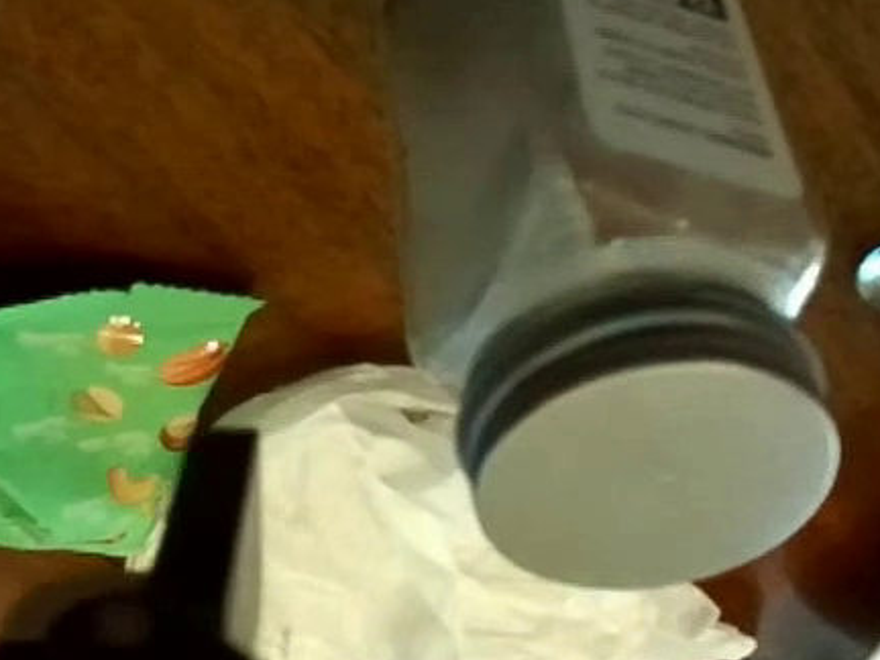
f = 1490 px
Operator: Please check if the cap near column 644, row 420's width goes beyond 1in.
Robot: Yes
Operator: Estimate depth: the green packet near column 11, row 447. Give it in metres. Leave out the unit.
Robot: 0.297
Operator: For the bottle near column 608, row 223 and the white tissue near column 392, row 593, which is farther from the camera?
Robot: white tissue
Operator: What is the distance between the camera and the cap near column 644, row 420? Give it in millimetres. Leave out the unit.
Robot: 164
